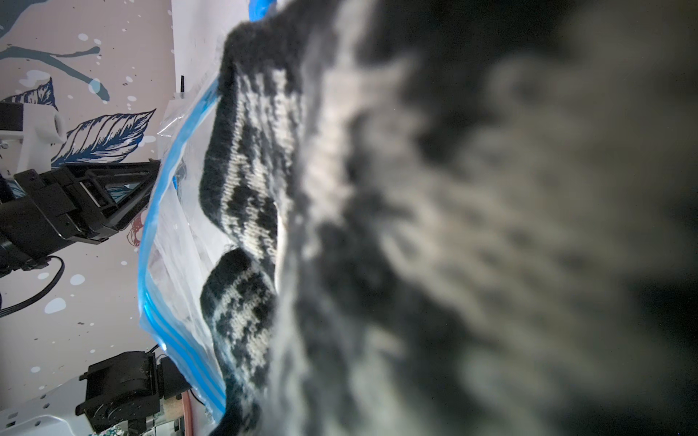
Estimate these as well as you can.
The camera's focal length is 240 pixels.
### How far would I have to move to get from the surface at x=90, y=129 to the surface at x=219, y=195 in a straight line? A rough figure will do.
About 69 cm.

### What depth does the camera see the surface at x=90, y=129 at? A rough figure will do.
About 54 cm.

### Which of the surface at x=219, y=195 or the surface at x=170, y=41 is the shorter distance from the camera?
The surface at x=219, y=195.

